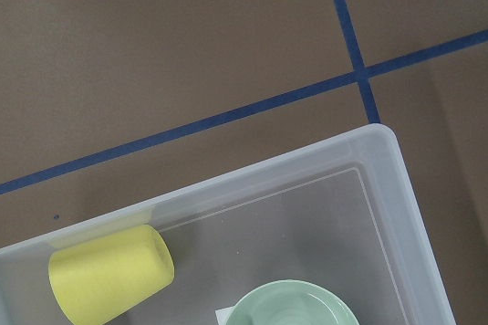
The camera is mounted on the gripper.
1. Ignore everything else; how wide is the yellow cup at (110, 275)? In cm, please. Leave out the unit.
6.5
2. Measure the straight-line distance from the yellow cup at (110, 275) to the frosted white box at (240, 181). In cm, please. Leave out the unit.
13.0
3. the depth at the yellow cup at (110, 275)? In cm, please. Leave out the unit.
34.1
